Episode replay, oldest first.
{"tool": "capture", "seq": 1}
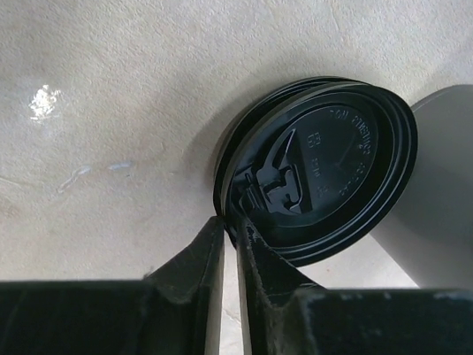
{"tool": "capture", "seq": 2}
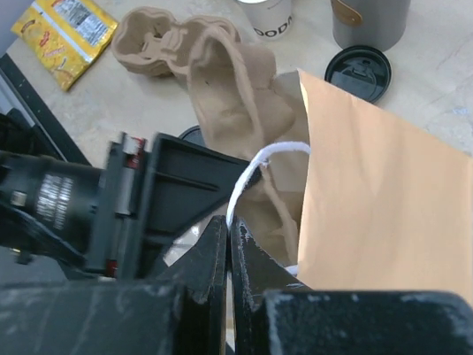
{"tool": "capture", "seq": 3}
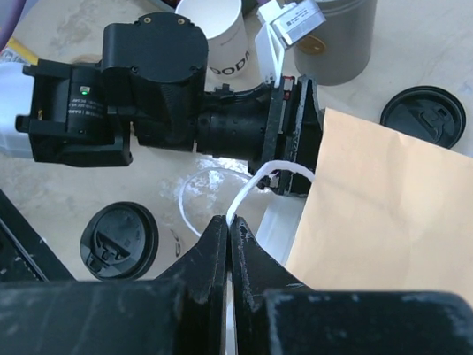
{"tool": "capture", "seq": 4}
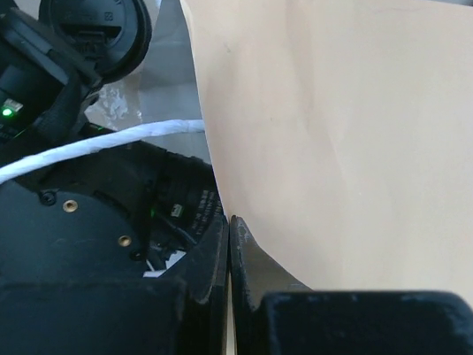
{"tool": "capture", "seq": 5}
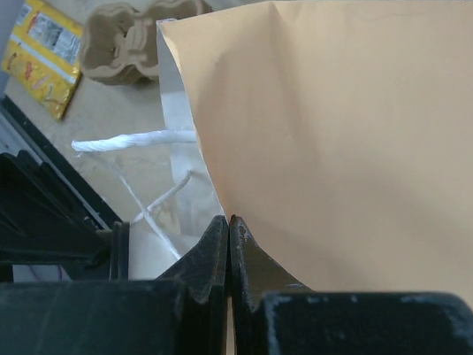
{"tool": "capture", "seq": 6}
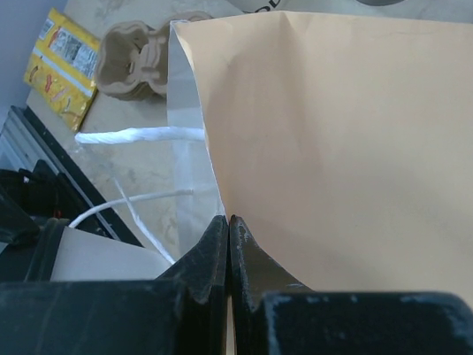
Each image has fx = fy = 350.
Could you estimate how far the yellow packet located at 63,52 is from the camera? ~66.4cm
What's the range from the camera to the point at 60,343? ~3.0cm
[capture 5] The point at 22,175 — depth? ~18.5cm
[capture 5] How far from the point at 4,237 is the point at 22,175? ~3.8cm
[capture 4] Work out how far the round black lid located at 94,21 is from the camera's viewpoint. ~27.2cm
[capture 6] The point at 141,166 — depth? ~55.7cm
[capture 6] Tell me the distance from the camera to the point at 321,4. ~41.4cm
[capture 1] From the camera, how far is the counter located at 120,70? ~12.5cm
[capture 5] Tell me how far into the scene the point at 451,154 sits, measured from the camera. ~24.8cm
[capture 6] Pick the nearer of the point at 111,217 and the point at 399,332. the point at 399,332
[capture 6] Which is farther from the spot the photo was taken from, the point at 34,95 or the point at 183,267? the point at 34,95
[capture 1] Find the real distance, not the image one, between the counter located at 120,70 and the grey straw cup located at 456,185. ~14.5cm
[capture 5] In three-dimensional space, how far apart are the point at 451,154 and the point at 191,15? ~33.5cm
